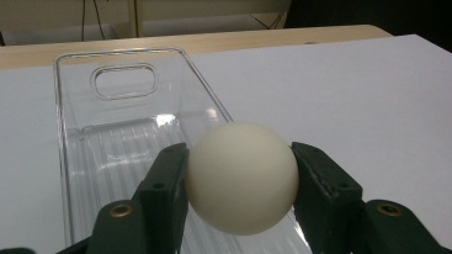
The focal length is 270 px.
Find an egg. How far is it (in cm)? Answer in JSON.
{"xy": [240, 176], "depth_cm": 6.9}
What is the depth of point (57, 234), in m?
0.182
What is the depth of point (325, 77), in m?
0.382
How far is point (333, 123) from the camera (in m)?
0.310
